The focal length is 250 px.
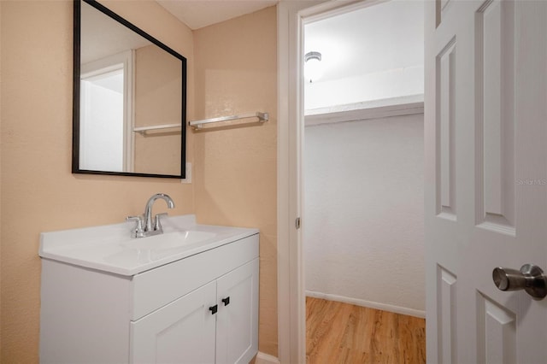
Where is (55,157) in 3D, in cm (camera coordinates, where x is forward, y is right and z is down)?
(106, -91, -10)

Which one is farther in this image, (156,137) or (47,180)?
(156,137)

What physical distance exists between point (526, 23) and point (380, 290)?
233 centimetres

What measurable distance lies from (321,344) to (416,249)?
1.16 m

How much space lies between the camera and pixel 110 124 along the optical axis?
126 centimetres

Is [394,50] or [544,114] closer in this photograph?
[544,114]

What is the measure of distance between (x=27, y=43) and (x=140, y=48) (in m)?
0.52

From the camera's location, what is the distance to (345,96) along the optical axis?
8.10 feet

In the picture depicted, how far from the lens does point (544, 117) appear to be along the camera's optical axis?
1.56 ft

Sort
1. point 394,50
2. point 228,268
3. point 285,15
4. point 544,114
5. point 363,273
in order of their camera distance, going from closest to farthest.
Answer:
point 544,114
point 228,268
point 285,15
point 394,50
point 363,273

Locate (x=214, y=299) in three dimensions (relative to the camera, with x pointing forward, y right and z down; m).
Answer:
(1.15, -0.27, 0.53)

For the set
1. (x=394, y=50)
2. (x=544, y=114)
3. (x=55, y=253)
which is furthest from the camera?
(x=394, y=50)

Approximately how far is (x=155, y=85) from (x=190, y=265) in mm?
1087

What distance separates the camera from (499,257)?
58 cm

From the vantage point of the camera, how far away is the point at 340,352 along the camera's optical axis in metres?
1.75

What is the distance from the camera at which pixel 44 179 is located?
40.4 inches

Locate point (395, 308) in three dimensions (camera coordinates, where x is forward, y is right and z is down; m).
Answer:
(2.30, 1.10, 1.15)

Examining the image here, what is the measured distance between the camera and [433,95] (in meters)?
0.93

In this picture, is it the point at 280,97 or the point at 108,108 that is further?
the point at 280,97

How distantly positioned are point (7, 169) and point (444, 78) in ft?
5.21

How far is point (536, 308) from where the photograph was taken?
48 centimetres

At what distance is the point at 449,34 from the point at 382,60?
1.44 meters

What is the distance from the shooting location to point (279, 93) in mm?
1506
